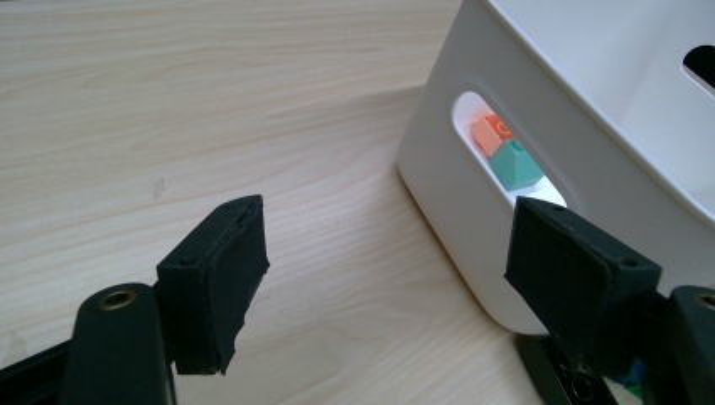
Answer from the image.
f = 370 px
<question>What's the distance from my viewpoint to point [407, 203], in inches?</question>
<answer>around 11 inches</answer>
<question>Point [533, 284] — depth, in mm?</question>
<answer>around 90 millimetres</answer>
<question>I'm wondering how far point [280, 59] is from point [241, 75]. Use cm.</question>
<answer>around 4 centimetres</answer>
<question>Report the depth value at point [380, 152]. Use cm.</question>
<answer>around 30 centimetres</answer>
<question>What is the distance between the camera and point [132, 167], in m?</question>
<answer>around 0.24 metres</answer>
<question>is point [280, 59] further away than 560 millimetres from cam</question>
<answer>no</answer>
